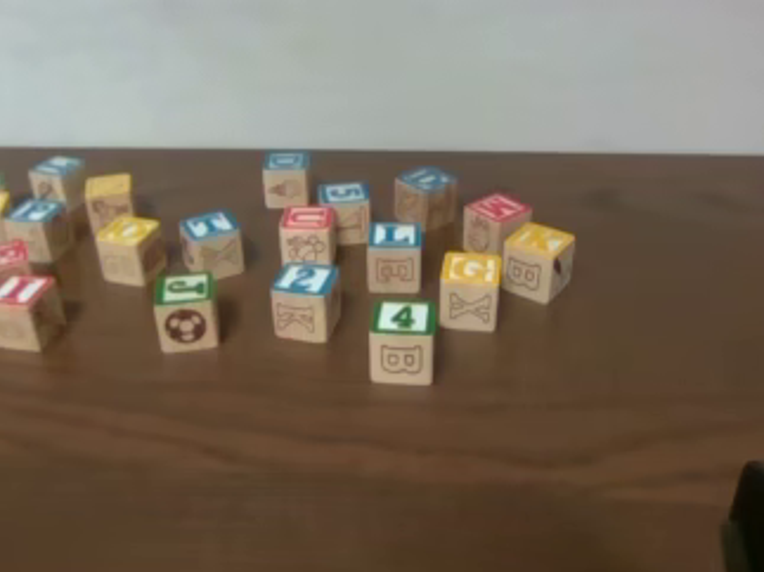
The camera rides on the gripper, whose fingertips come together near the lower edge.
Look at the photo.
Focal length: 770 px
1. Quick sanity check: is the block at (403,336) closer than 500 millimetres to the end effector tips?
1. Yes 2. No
1
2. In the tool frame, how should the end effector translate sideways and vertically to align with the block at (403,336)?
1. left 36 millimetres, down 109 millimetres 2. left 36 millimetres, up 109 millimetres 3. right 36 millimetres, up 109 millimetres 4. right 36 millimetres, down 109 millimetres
4
